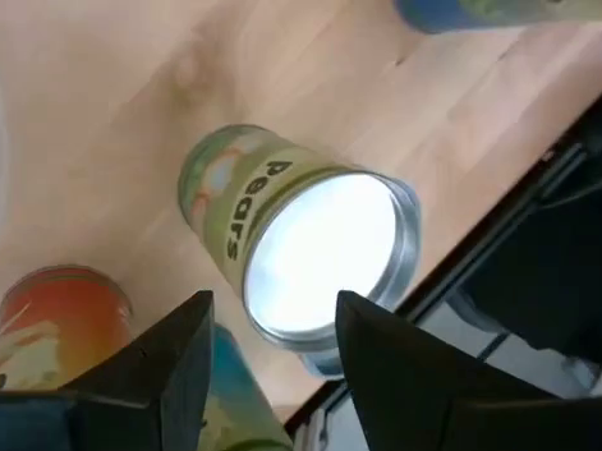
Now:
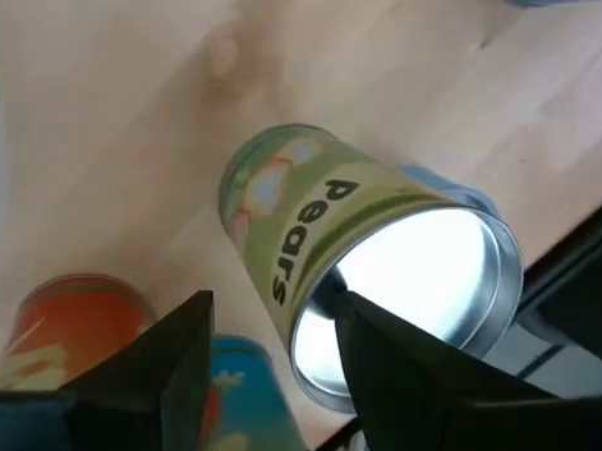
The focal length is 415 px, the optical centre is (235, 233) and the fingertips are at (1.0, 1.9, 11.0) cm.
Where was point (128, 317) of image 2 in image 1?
[108, 299]
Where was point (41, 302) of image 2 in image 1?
[26, 291]
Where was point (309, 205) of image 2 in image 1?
[254, 181]
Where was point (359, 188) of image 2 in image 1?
[292, 165]
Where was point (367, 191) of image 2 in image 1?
[298, 166]
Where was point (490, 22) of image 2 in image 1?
[402, 44]
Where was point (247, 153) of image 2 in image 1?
[203, 148]
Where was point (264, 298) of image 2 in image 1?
[221, 265]
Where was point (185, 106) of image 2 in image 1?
[154, 113]
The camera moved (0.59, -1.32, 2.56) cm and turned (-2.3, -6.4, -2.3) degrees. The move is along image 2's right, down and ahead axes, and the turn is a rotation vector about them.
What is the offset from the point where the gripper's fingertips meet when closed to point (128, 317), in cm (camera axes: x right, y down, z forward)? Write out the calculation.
Same point in image 1: (108, 299)
Lens distortion: small
Without the rotation = (108, 299) rotated by (2.3, 6.4, 2.3) degrees = (156, 276)
Shift in y = 276 - 317 = -41 px
Pixels from centre = 276 - 233 = 43 px
Depth = (focal length * move down - pixels from centre * move ahead) / shift = (415 * (-1.32) - 43 * 2.56) / (-41) = (-547.8 - 110.08) / (-41) = -657.88 / (-41) = 16.0 cm
Right of the camera = (x - centre x) * depth / focal length = (128 - 235) * 16.0 / 415 = -4.1 cm
Down from the camera = (y - centre y) * depth / focal length = (317 - 233) * 16.0 / 415 = 3.2 cm
Offset = (right, down, depth) - fingertips = (-4.1, 3.2, 16.0) - (1.0, 1.9, 11.0) = (-5.1, 1.3, 5.0) cm
Would the fingertips close on that exact spot? no
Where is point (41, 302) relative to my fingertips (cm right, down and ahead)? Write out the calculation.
Same point in image 1: (26, 291)
Lens distortion: small
Without the rotation = (26, 291) rotated by (2.3, 6.4, 2.3) degrees = (80, 265)
Shift in x = 80 - 41 = 39 px
Pixels from centre = 80 - 235 = -155 px
Depth = (focal length * move right - pixels from centre * move ahead) / shift = (415 * 0.59 - (-155) * 2.56) / 39 = (244.85 - (-396.8)) / 39 = 641.65 / 39 = 16.5 cm
Right of the camera = (x - centre x) * depth / focal length = (41 - 235) * 16.5 / 415 = -7.7 cm
Down from the camera = (y - centre y) * depth / focal length = (302 - 233) * 16.5 / 415 = 2.7 cm
Offset = (right, down, depth) - fingertips = (-7.7, 2.7, 16.5) - (1.0, 1.9, 11.0) = (-8.7, 0.8, 5.5) cm
Would the fingertips close on that exact spot? no
